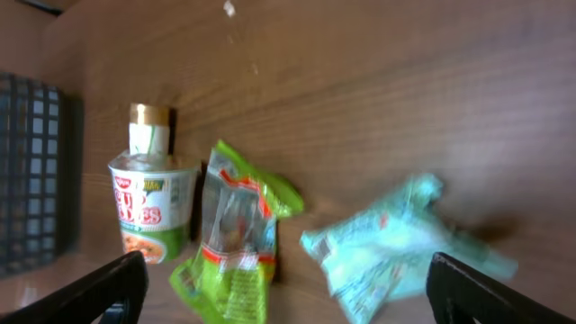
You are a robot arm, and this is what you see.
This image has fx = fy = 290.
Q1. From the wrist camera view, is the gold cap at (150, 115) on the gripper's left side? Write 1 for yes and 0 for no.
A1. 1

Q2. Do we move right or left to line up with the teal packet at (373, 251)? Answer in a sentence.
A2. The side of the gripper that the teal packet at (373, 251) is on is the right.

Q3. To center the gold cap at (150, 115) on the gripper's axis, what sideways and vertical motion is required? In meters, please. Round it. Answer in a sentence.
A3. To line the gripper up with the gold cap at (150, 115) in its own frame, it should move 0.17 meters to the left and 0.03 meters down.

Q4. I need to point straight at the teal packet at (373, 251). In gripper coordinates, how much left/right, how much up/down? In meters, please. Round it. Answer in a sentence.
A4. The alignment correction needed for the teal packet at (373, 251) in gripper coordinates is 0.06 meters to the right and 0.06 meters down.

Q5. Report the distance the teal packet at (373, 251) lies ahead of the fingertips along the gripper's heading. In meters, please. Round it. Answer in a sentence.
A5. The gripper's remaining advance to be level with the teal packet at (373, 251) is 0.08 meters.

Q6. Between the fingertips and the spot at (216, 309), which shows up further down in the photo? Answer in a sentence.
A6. The spot at (216, 309) is further down in the photo.

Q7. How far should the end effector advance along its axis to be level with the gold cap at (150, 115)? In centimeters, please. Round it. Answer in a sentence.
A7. The along-axis distance from the fingertips to the gold cap at (150, 115) works out to 28 centimeters.

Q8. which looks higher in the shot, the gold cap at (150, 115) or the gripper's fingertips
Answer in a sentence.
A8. In the shot, the gold cap at (150, 115) appears higher than the gripper's fingertips.

